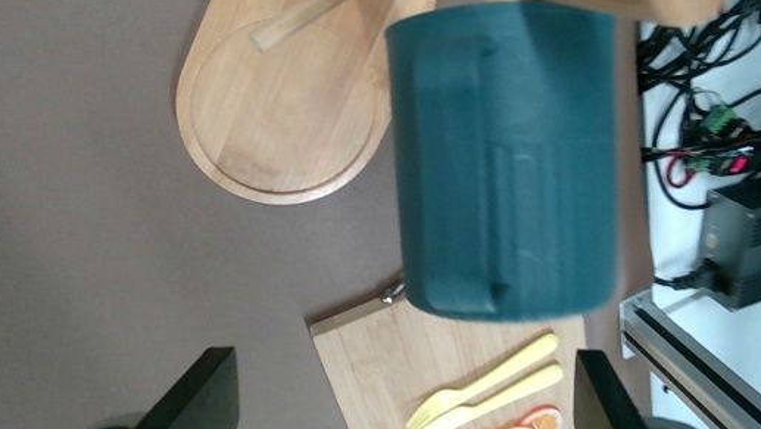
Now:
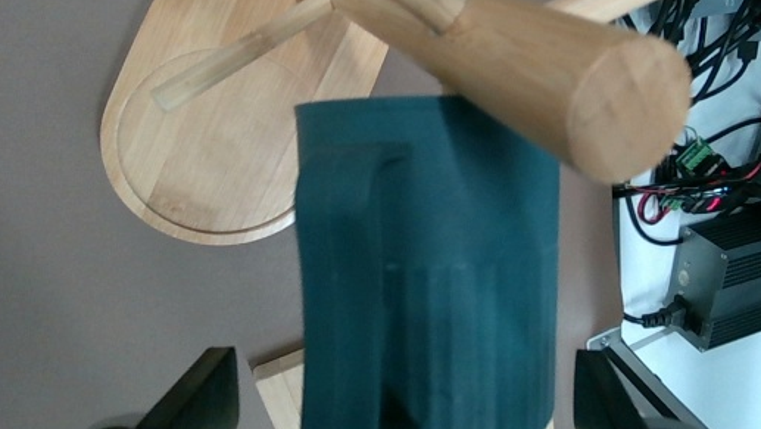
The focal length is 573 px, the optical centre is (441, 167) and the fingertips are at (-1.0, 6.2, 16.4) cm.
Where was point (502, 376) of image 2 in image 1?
[576, 244]
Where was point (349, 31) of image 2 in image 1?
[396, 1]
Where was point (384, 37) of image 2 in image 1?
out of view
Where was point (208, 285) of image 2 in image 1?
[268, 245]
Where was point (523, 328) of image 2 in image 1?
[590, 204]
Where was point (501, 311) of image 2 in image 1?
[573, 187]
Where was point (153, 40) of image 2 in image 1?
[223, 11]
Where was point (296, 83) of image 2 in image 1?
[349, 49]
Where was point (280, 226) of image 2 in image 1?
[334, 186]
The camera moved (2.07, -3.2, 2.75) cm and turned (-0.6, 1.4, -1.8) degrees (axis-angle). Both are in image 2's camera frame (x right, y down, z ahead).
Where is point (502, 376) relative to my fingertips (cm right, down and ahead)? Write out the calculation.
In image 1: (576, 244)
Lens distortion: small
Without the rotation = (576, 244) rotated by (0.6, -1.4, 1.8) degrees = (559, 241)
Parallax in y = 241 - 376 = -135 px
Pixels from centre = 241 - 167 = 74 px
Depth = (focal length * move down - pixels from centre * move ahead) / parallax = (573 * (-3.2) - 74 * 2.75) / (-135) = (-1833.6 - 203.5) / (-135) = -2037.1 / (-135) = 15.1 cm
Right of the camera = (x - centre x) * depth / focal length = (502 - 441) * 15.1 / 573 = 1.6 cm
Down from the camera = (y - centre y) * depth / focal length = (376 - 167) * 15.1 / 573 = 5.5 cm
Offset = (right, down, depth) - fingertips = (1.6, 5.5, 15.1) - (-1.0, 6.2, 16.4) = (2.6, -0.7, -1.3) cm
Between the fingers? maybe
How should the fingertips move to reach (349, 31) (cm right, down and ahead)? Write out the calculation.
In image 1: (396, 1)
Lens distortion: small
Without the rotation = (396, 1) rotated by (0.6, -1.4, 1.8) degrees = (387, -7)
Parallax in x = 387 - 349 = 38 px
Pixels from centre = 387 - 441 = -54 px
Depth = (focal length * move right - pixels from centre * move ahead) / parallax = (573 * 2.07 - (-54) * 2.75) / 38 = (1186.11 - (-148.5)) / 38 = 1334.61 / 38 = 35.1 cm
Right of the camera = (x - centre x) * depth / focal length = (349 - 441) * 35.1 / 573 = -5.6 cm
Down from the camera = (y - centre y) * depth / focal length = (31 - 167) * 35.1 / 573 = -8.3 cm
Offset = (right, down, depth) - fingertips = (-5.6, -8.3, 35.1) - (-1.0, 6.2, 16.4) = (-4.6, -14.5, 18.7) cm
Between the fingers? no
